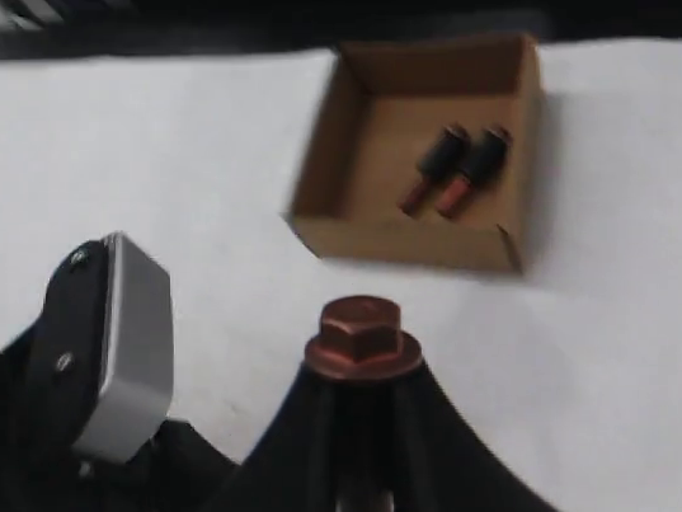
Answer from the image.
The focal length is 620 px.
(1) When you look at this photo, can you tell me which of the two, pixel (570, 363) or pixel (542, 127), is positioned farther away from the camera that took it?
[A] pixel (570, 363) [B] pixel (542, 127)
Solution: B
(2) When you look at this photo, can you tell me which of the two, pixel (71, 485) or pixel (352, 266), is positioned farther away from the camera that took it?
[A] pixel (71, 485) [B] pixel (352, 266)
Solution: B
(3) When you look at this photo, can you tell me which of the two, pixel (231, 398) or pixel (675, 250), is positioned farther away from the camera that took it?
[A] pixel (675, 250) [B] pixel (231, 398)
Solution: B
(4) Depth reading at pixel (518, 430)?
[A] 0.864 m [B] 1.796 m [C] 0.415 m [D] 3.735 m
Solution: C
